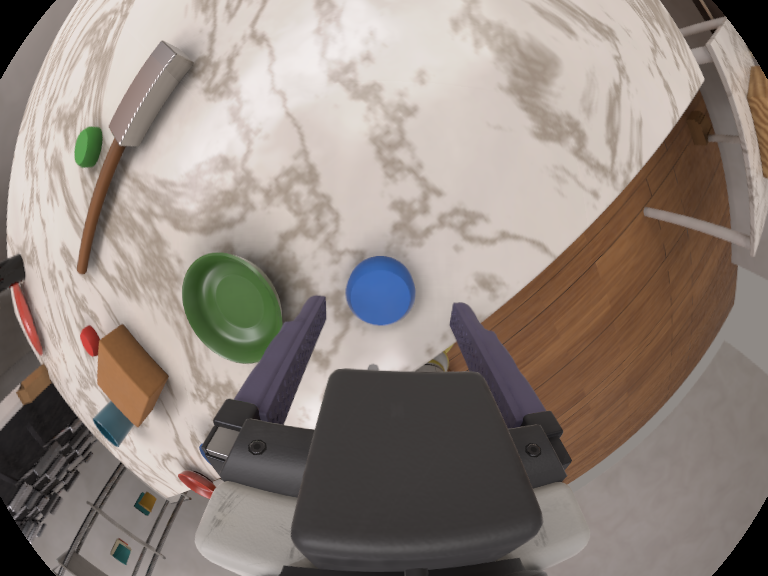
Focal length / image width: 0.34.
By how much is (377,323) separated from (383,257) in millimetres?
49

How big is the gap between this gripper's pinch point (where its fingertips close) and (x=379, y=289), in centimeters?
2.3

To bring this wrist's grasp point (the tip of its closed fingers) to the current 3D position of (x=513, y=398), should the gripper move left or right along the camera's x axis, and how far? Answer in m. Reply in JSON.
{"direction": "right", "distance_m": 0.044}

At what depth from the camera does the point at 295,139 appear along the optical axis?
166mm

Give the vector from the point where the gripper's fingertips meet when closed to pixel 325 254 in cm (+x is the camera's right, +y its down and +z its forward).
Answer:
(-4.8, -4.1, 3.0)

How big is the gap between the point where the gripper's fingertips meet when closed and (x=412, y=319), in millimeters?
55

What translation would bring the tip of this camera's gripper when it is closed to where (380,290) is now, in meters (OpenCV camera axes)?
(-0.006, -0.013, 0.017)

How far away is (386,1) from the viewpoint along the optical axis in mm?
120

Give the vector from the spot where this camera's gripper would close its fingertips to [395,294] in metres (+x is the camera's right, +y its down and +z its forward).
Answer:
(0.005, -0.010, 0.018)

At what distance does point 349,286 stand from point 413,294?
0.05 meters

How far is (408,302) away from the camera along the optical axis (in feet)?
0.62

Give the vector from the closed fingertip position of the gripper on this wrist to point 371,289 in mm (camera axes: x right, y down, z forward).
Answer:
(-12, -14, 17)

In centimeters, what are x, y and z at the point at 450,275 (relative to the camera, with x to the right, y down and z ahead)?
(5.3, -1.0, 20.4)

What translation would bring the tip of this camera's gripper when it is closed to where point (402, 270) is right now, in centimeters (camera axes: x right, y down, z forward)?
(1.0, -2.7, 1.8)

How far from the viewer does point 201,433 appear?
0.29 m

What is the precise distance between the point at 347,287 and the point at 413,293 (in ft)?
0.16

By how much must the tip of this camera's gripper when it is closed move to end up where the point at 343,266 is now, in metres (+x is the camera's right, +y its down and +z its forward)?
(-0.035, -0.031, 0.033)

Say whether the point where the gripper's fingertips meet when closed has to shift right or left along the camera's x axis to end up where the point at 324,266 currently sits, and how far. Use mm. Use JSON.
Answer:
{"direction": "left", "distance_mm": 50}

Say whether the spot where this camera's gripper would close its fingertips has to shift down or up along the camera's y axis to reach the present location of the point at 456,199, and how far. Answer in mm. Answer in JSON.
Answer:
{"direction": "up", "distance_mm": 80}

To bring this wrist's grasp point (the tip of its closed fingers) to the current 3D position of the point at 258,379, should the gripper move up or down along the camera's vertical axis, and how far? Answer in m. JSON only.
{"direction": "down", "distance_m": 0.019}
